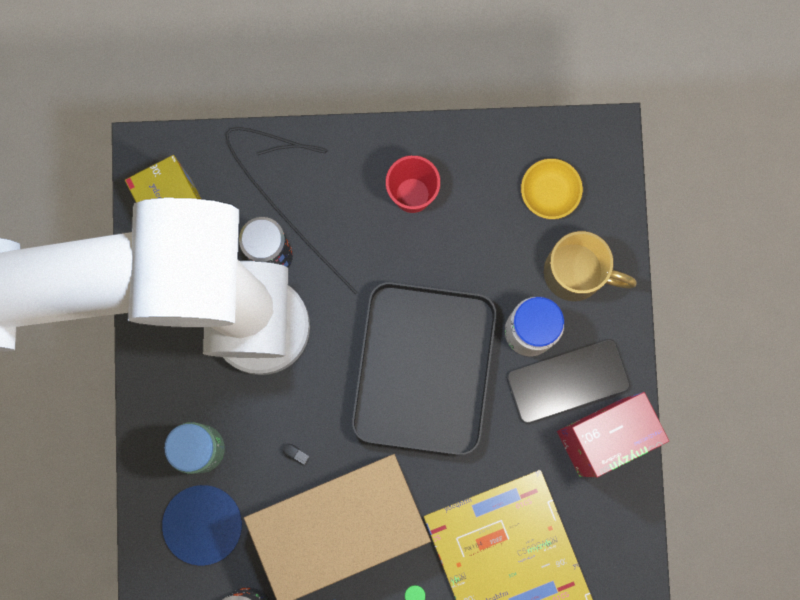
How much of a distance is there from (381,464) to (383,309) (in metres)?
0.213

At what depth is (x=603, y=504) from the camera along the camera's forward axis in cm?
171.1

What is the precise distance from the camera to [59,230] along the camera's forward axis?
265.7 centimetres

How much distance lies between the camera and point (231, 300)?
3.906ft

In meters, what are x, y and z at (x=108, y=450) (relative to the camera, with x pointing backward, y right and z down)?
(-2.607, -0.549, 0.283)

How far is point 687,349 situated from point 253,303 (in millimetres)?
1421

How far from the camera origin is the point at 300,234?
1748mm

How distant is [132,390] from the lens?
1728 millimetres

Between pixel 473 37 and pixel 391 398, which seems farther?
pixel 473 37

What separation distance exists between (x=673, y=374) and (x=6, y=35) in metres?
1.447

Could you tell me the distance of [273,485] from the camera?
67.48 inches

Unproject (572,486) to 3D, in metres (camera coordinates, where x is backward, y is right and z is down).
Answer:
(-1.714, 0.213, 0.231)

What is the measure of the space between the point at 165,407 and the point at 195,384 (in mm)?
47

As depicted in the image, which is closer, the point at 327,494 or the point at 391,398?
the point at 327,494

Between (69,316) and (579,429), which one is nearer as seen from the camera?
(69,316)

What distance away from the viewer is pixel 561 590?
168.4cm

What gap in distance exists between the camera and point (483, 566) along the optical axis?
1687 millimetres

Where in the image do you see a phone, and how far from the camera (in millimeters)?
[568,381], 1721 millimeters
